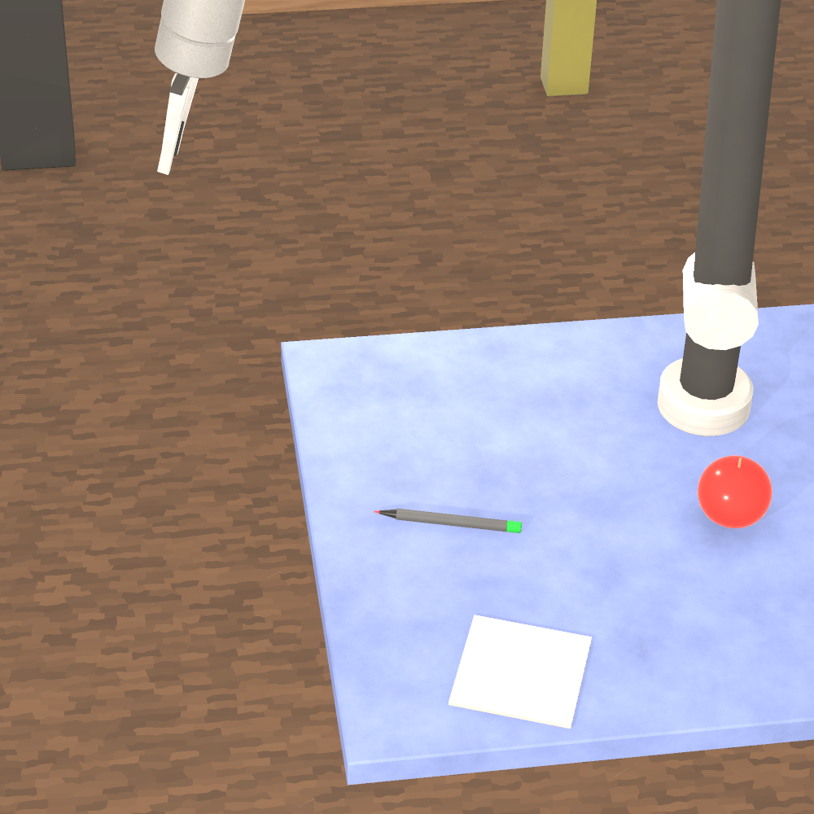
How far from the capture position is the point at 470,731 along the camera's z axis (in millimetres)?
1859

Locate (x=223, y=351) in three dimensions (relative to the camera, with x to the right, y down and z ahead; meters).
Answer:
(-0.278, -0.084, 3.237)

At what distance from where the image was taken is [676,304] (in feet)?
10.999

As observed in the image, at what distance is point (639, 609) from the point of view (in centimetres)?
197.5

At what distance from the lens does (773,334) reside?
2.288 metres

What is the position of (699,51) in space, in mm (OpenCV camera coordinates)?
(537, -652, 3925)

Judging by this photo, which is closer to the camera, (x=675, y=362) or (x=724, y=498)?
(x=724, y=498)

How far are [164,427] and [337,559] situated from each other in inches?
44.49

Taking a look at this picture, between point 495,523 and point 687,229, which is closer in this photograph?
point 495,523

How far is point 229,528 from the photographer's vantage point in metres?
2.947

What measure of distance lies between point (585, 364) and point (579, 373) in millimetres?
17

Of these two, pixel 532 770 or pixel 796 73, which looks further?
pixel 796 73

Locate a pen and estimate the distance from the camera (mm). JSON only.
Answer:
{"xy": [452, 520], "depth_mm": 2045}

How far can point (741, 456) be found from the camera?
2050mm

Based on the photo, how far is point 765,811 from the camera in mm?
2597

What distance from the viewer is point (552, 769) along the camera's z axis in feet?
8.656

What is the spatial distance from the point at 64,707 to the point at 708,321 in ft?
3.480

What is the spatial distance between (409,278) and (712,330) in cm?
134.7
